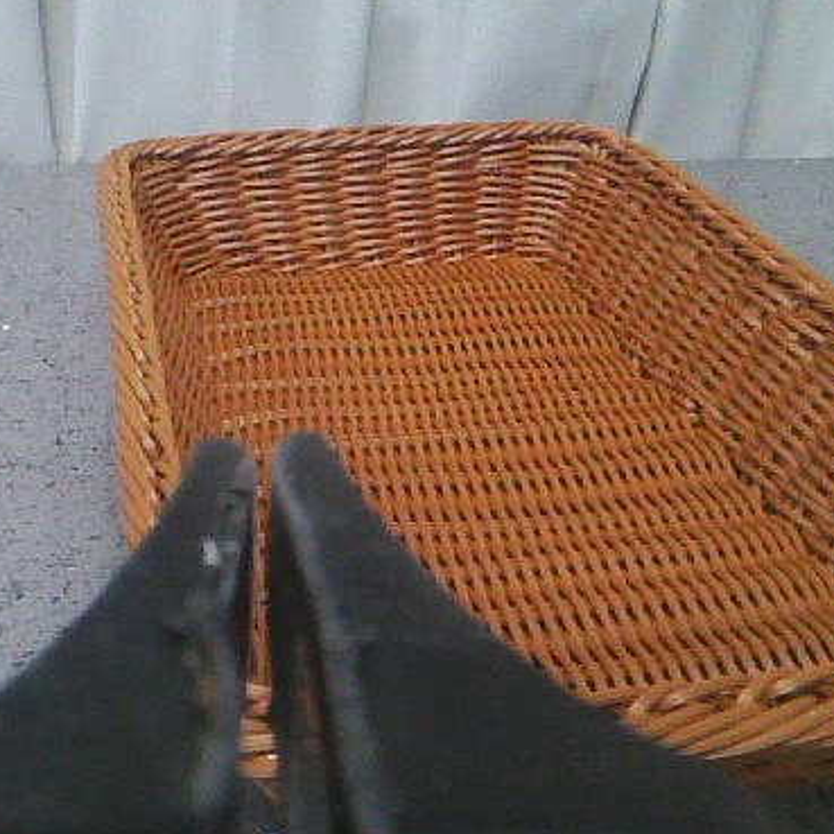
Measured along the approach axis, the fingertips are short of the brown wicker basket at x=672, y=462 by 228 mm.
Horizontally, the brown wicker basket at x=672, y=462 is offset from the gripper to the right.
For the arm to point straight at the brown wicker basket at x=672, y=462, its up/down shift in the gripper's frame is 126 mm down.
